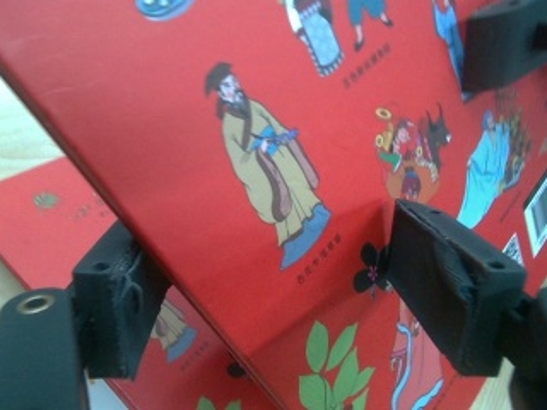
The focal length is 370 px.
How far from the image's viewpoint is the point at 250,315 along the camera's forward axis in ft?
0.253

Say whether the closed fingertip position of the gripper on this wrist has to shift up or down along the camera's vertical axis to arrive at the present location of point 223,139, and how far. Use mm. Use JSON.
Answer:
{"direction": "up", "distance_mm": 20}

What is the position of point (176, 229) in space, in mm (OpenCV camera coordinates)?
(-17, 4, 65)

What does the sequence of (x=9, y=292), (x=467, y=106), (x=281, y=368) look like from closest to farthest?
1. (x=281, y=368)
2. (x=467, y=106)
3. (x=9, y=292)

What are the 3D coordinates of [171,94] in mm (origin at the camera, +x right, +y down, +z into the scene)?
(-18, -19, 62)

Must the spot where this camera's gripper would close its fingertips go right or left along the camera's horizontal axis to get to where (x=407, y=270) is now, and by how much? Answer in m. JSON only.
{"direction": "right", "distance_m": 0.031}

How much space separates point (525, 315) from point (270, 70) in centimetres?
6.1

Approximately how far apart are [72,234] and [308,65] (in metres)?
0.149

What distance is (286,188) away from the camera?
0.261 ft

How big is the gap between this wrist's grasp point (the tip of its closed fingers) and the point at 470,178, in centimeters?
7.6

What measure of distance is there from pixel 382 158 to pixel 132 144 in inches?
2.54

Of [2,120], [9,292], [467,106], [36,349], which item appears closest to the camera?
[36,349]

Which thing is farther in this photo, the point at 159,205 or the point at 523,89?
the point at 523,89

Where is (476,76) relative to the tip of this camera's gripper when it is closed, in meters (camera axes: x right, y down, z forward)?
(0.072, -0.054, 0.024)

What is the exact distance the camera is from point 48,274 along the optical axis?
158 millimetres

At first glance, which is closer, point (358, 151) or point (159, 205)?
point (159, 205)

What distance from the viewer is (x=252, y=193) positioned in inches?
2.93

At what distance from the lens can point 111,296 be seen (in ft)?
0.198

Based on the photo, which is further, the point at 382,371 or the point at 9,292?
the point at 9,292

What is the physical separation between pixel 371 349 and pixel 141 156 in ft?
0.266

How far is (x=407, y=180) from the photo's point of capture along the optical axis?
0.107 metres

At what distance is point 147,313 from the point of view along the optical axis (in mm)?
74

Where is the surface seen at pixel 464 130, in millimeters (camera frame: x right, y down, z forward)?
(63, -25, 128)

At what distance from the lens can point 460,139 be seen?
12.7 centimetres

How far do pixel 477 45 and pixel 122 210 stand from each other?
0.140m

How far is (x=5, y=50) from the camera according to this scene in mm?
47
